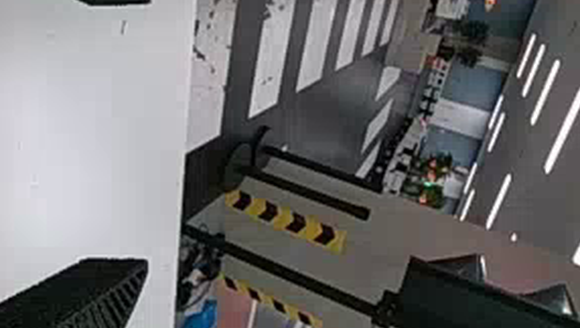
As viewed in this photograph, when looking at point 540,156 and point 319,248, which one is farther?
point 540,156

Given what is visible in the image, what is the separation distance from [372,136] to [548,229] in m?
3.353

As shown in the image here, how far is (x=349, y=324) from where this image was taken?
108.63 inches

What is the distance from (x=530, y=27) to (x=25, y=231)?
46.748ft

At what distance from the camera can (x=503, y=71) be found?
13.175m

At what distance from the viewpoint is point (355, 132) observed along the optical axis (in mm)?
6138

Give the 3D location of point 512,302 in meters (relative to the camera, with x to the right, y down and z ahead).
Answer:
(0.841, 0.526, 1.652)

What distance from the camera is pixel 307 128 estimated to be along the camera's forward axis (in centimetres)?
398.5

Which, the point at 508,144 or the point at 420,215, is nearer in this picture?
the point at 420,215

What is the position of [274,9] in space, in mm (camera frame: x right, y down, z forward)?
(-89, -920, 2549)

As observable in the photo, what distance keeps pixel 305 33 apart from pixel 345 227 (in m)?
1.405

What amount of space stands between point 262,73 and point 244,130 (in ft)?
1.218

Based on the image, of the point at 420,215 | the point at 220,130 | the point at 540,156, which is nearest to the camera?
the point at 220,130

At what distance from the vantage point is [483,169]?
37.655 ft

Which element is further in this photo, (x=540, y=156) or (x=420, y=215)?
(x=540, y=156)

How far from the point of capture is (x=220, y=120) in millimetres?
2417

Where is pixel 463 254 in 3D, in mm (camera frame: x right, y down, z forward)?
(1075, 558, 2709)

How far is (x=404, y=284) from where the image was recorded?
1.773 metres

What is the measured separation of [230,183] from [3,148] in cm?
235.1

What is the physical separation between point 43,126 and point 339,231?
2.295 meters

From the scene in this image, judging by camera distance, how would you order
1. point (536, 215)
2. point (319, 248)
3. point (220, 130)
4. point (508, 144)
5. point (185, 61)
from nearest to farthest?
point (185, 61) < point (220, 130) < point (319, 248) < point (536, 215) < point (508, 144)

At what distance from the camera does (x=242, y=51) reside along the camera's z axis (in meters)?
2.379

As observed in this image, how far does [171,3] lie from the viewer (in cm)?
56.8
